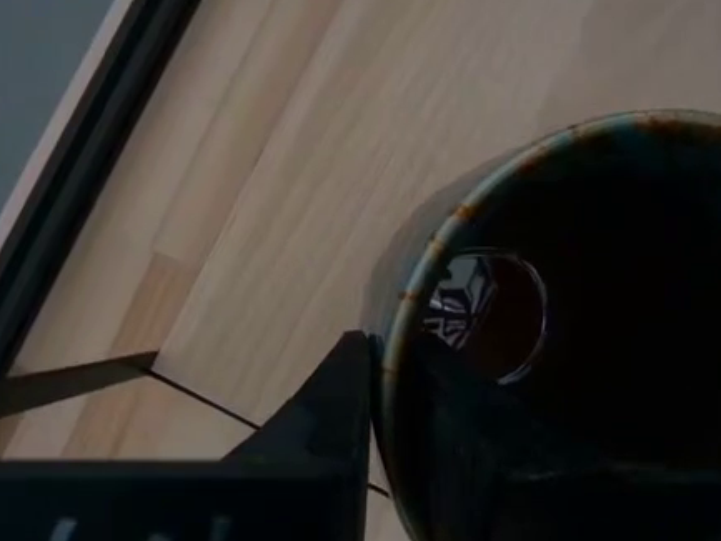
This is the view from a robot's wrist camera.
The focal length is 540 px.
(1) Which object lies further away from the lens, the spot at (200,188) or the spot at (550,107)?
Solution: the spot at (200,188)
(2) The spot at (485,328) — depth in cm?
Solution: approximately 19.2 centimetres
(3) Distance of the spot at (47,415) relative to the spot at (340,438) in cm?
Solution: approximately 23.3 centimetres
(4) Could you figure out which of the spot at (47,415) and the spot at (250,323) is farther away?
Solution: the spot at (47,415)
